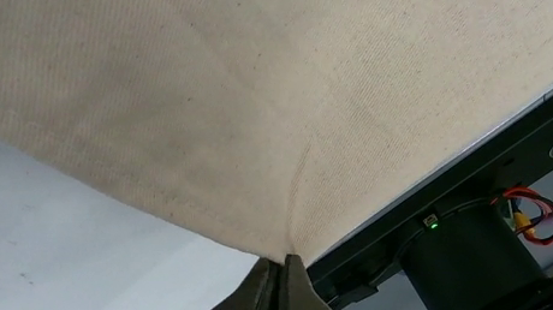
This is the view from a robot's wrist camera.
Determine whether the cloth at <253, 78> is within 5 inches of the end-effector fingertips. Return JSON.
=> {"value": true}
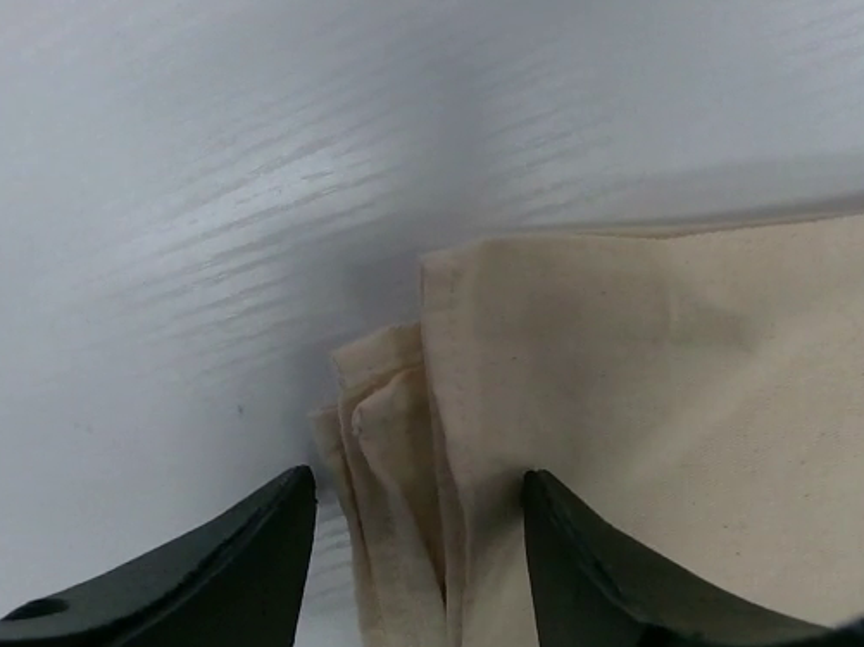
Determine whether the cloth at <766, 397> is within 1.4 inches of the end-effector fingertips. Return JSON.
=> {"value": false}
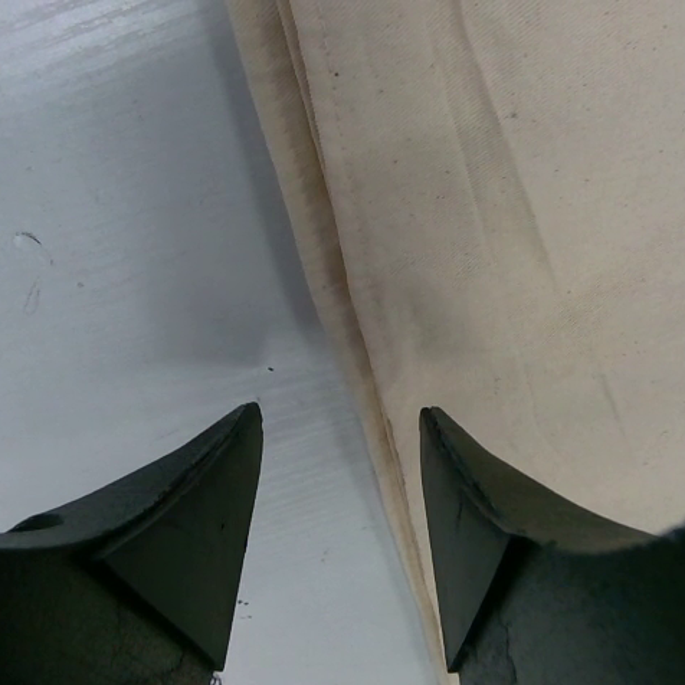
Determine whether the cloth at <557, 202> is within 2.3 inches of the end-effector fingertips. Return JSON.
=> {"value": false}
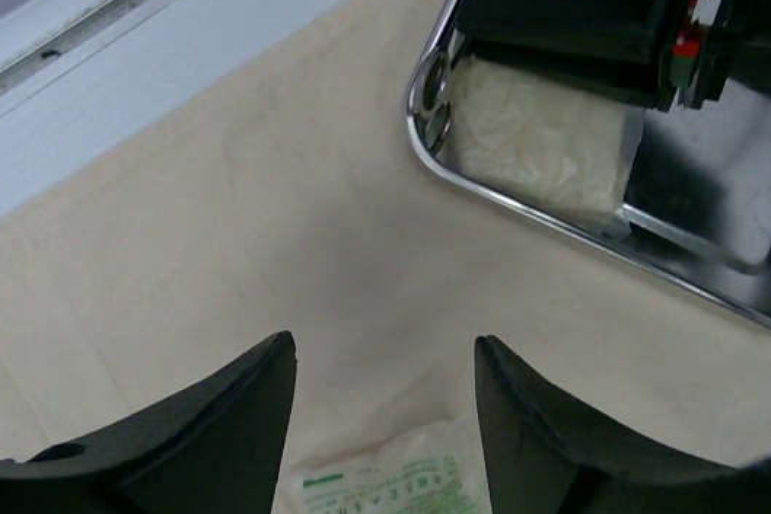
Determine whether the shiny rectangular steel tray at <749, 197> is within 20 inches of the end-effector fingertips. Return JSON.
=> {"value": true}
